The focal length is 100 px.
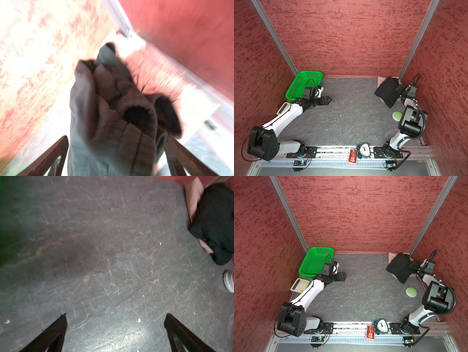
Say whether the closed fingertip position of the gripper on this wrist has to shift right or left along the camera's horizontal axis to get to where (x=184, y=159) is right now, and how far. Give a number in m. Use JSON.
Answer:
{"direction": "right", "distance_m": 0.050}

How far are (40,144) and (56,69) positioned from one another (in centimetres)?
32.2

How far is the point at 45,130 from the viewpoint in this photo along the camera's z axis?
0.43m

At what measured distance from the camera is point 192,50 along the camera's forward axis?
16.6cm

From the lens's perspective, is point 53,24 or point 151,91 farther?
point 53,24

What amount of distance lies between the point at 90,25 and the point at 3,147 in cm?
68.8

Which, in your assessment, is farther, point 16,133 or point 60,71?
point 16,133

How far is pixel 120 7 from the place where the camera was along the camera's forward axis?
11.38 inches

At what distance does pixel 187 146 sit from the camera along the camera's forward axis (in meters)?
0.17

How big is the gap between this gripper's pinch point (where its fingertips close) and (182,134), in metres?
0.13

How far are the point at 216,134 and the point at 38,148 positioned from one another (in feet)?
1.91

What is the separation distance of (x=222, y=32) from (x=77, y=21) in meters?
0.32

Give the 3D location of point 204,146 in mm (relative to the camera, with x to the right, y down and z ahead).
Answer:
(134, 83, 156)

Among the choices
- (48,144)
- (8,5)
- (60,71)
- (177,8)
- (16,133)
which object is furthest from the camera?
(16,133)

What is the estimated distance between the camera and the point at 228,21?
3.49 inches

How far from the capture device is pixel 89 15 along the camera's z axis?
0.955 feet

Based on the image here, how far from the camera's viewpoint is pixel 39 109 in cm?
42.7

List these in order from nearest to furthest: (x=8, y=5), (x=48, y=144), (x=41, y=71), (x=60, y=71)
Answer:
(x=8, y=5) → (x=41, y=71) → (x=60, y=71) → (x=48, y=144)

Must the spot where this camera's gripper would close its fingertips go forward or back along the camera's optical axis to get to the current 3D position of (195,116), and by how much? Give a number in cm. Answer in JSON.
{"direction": "forward", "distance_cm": 7.1}

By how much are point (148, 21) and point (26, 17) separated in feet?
0.96

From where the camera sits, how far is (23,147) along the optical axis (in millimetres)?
508

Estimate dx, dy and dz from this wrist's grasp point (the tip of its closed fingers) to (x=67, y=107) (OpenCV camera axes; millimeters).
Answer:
(-190, 21, 288)

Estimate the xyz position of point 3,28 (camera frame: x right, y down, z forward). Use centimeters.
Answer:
(-26.8, -13.2, 22.3)

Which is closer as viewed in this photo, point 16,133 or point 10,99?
point 10,99

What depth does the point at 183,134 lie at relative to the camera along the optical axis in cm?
16.6

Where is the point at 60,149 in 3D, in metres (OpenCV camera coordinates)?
(-0.047, 0.048, 0.083)

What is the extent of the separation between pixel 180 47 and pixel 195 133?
0.469 ft
